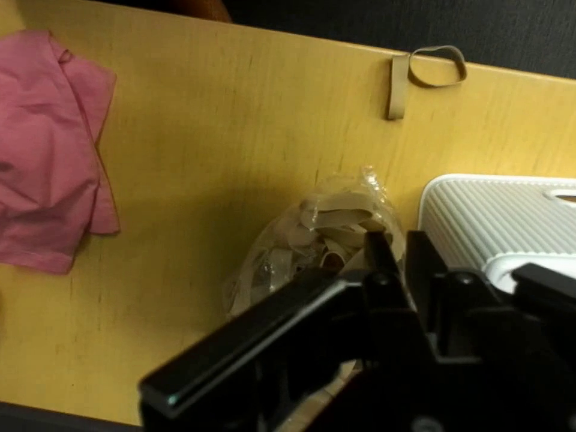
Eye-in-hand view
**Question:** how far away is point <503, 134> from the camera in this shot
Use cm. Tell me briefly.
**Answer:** The range from the camera to point <503, 134> is 36.5 cm.

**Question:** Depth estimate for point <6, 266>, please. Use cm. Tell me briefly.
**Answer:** The camera sees point <6, 266> at a depth of 48.8 cm.

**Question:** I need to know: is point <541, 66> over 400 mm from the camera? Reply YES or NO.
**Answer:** YES

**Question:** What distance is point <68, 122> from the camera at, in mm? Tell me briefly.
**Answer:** From the viewpoint of this photo, point <68, 122> is 410 mm away.

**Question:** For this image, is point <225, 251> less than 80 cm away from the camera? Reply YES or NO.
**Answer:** YES

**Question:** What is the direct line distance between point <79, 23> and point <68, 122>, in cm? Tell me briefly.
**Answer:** The segment joining point <79, 23> and point <68, 122> has a length of 8.5 cm.

